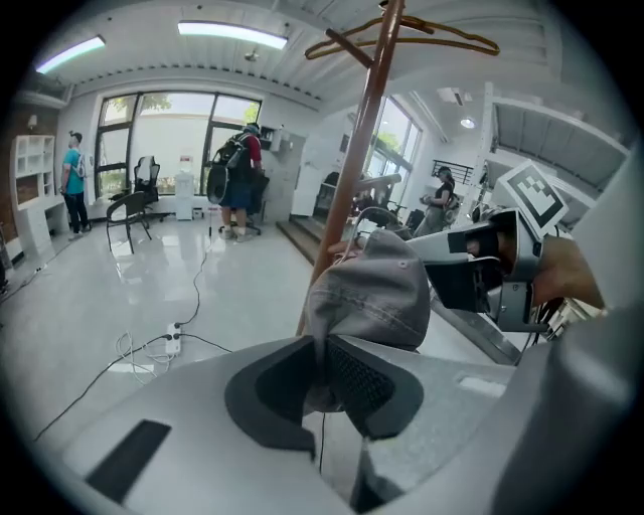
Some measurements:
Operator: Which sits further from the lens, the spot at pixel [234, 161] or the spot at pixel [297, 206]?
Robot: spot at pixel [297, 206]
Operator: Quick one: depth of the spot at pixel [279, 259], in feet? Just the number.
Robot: 5.8
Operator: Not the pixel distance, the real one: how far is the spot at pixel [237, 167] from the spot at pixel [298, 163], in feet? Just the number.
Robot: 4.5
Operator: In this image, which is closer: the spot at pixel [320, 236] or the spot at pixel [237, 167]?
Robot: spot at pixel [237, 167]
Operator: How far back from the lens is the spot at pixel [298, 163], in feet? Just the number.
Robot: 8.3
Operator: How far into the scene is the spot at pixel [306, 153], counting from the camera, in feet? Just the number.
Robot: 8.4
